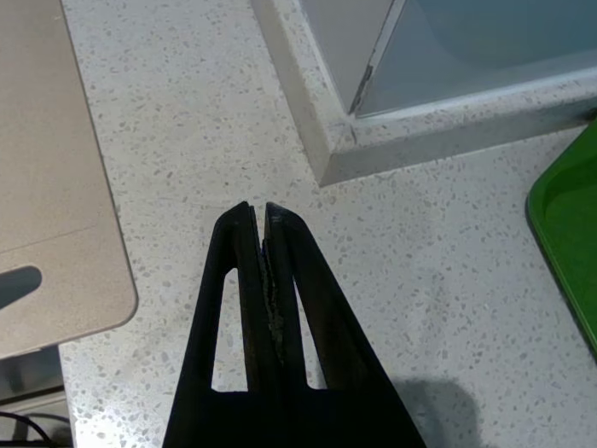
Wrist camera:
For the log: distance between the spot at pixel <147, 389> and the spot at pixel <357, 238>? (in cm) 14.9 cm
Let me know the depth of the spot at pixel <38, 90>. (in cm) 34.1 cm
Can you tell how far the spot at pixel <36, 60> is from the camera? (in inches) 13.7 in
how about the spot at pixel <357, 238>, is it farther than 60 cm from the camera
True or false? false
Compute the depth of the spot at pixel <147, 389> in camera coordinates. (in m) 0.286 m
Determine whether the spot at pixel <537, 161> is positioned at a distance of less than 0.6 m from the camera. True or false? true
